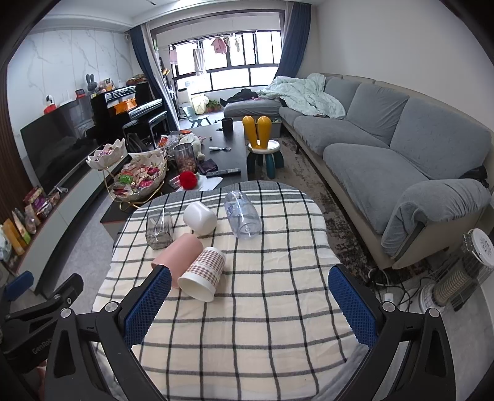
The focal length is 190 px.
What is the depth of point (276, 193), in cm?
56.7
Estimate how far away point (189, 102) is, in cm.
389.7
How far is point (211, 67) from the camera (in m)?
3.50
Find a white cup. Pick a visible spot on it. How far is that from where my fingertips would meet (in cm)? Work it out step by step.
Where the fingertips would meet: at (251, 264), depth ≈ 12.9 cm
White cup: at (199, 217), depth ≈ 43.6 cm
Forward = object depth − fingertip depth = 43.6 − 12.9 = 30.7 cm
Right of the fingertips ≈ -11.8 cm
Down from the fingertips ≈ -2.3 cm
Straight-line distance = √(forward² + right² + down²) = √(30.7² + (-11.8)² + (-2.3)²) = 33.0 cm
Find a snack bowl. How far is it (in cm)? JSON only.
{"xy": [105, 158], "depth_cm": 55.4}
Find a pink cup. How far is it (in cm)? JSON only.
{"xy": [186, 248], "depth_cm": 37.0}
